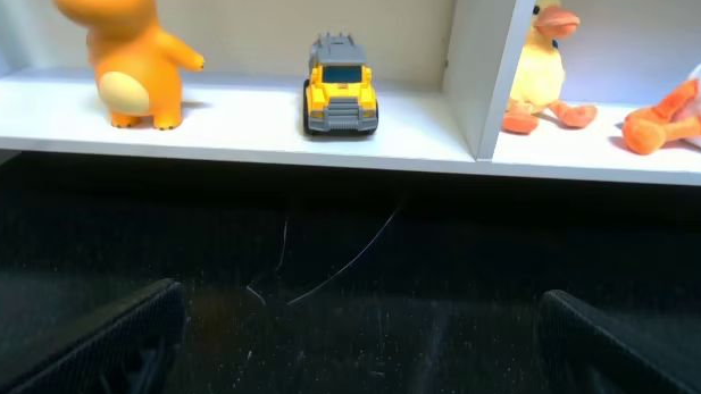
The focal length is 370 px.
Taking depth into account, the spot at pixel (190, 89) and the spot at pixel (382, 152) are 249 mm apart.
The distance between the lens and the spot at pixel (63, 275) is 293 mm.
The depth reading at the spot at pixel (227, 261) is 313 mm.
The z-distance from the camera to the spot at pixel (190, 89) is 408 mm.
